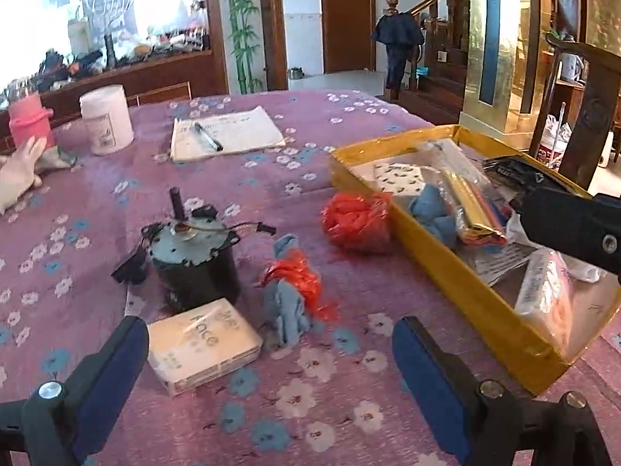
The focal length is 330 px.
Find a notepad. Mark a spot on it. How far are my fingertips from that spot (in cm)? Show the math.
Where the fingertips would meet: pixel (270, 314), depth ≈ 13.1 cm
Notepad: pixel (243, 131), depth ≈ 54.0 cm
Forward = object depth - fingertip depth = 54.0 - 13.1 = 40.9 cm
Right of the fingertips ≈ -4.5 cm
Down from the fingertips ≈ -19.5 cm
Straight-line distance = sqrt(forward^2 + right^2 + down^2) = sqrt(40.9^2 + (-4.5)^2 + (-19.5)^2) = 45.5 cm
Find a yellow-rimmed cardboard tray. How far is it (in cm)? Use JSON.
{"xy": [517, 341], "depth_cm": 15.6}
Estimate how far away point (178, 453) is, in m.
0.15
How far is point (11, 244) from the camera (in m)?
0.33
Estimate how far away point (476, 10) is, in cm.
151.3
